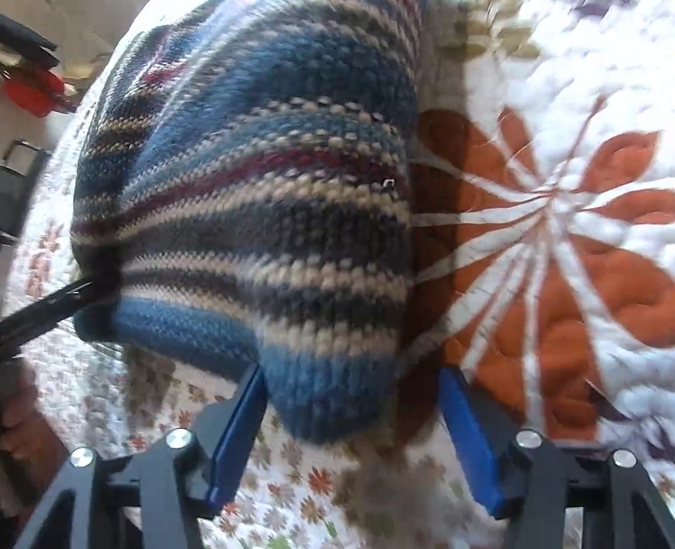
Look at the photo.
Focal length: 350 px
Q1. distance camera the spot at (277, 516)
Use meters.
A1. 0.148 m

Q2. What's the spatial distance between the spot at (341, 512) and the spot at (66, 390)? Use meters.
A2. 0.352 m

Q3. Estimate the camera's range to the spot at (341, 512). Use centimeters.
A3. 13.5 cm

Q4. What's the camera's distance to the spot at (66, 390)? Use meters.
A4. 0.295 m

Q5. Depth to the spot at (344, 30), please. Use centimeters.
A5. 10.1 cm

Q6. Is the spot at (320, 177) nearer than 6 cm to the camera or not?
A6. no

